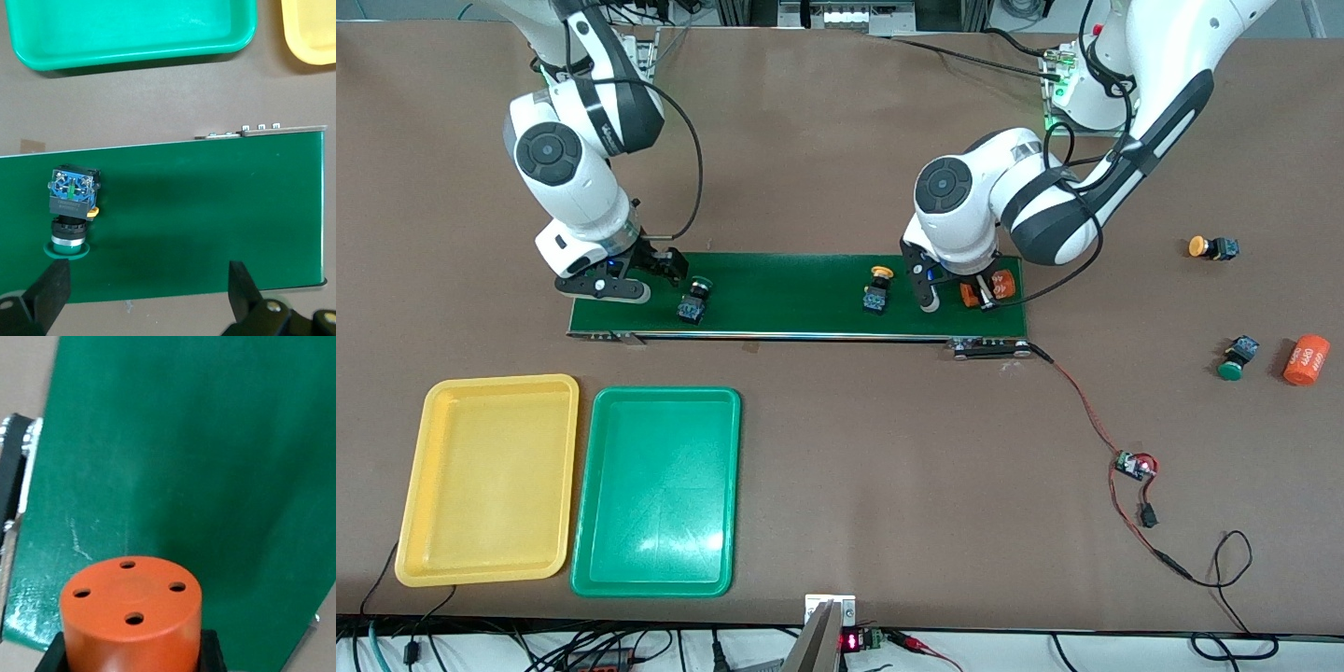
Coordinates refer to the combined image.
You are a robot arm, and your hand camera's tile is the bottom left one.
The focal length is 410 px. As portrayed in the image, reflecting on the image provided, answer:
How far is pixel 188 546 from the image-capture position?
0.19 m

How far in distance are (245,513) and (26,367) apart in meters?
0.15

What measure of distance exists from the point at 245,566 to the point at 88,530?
0.07 metres

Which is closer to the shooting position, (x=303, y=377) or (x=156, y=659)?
(x=156, y=659)

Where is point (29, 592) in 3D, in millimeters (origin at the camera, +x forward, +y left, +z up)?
(211, 71, -46)

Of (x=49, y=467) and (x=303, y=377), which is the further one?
(x=49, y=467)

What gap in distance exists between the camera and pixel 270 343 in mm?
152

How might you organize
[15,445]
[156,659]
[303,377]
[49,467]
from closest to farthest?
[156,659]
[303,377]
[49,467]
[15,445]

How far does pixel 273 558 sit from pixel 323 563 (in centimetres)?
2.3

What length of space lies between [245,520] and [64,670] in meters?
0.10

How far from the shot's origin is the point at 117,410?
0.17 metres

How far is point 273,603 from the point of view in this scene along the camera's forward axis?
0.20 m

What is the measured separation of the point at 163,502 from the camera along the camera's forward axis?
18.4cm

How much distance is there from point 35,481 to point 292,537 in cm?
11.8

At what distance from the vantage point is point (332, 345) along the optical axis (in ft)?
0.50

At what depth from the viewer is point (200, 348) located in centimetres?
15.5

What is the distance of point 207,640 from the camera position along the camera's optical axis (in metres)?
0.15

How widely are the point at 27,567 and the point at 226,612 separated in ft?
0.33

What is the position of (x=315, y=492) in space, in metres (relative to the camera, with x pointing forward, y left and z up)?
(0.176, -0.063, 0.005)

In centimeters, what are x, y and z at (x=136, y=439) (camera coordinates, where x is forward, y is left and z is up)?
(17.2, 1.3, 2.7)

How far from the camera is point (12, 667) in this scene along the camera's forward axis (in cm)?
33.1

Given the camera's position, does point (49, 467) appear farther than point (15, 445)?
No

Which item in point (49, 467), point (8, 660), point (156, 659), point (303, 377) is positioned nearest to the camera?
point (156, 659)
